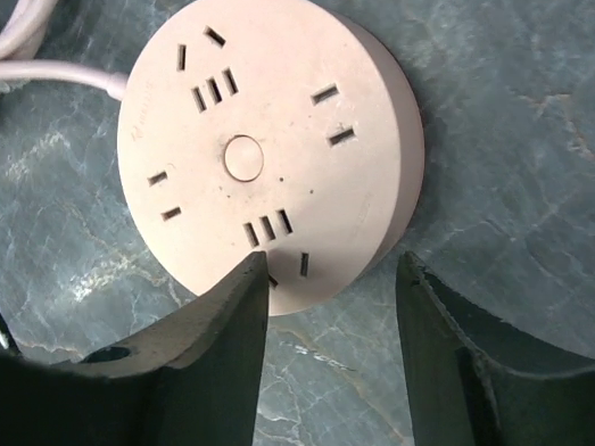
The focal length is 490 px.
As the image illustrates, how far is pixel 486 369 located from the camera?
62 mm

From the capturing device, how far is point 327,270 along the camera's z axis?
0.480 feet

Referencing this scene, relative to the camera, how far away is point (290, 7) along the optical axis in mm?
136

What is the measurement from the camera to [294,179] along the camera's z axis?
0.145 metres

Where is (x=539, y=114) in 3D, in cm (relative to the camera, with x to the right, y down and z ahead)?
(7.1, -3.2, 13.8)

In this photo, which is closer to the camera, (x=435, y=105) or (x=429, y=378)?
(x=429, y=378)

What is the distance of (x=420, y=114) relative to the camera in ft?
0.503

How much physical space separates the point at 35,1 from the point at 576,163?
201mm

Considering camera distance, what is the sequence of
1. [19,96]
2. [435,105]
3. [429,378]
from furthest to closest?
[19,96], [435,105], [429,378]

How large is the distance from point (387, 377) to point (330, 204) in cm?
7.3

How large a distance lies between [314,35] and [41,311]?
0.200 m

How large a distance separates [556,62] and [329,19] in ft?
0.217

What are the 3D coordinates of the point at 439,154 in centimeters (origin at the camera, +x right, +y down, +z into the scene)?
(4.6, -2.2, 15.3)

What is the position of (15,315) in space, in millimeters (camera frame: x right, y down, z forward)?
(-142, 47, 263)

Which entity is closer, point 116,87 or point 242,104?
point 242,104

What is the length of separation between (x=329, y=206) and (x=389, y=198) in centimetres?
1.8

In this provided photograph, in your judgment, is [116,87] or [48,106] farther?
[48,106]

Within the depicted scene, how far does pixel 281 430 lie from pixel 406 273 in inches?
4.25

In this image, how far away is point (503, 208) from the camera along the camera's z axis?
0.147 meters

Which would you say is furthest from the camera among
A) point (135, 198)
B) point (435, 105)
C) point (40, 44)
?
point (40, 44)

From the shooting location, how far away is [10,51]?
0.205 metres

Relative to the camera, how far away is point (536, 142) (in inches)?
5.49

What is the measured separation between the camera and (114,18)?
201 mm
